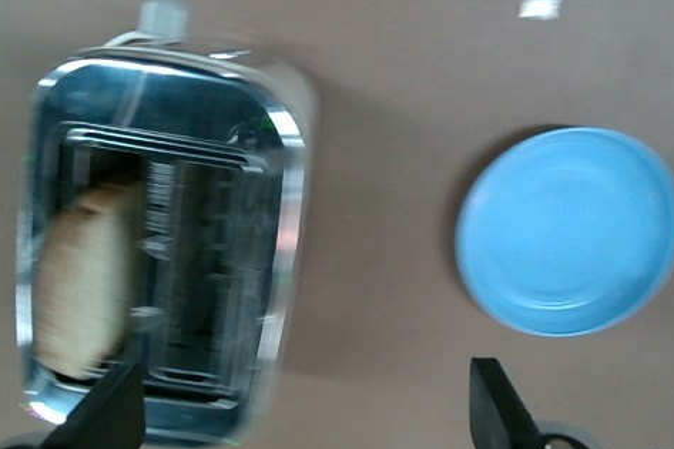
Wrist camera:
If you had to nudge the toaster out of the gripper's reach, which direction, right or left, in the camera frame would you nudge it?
Left
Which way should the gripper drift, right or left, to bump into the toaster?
Left
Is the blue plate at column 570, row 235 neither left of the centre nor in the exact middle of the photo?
Yes
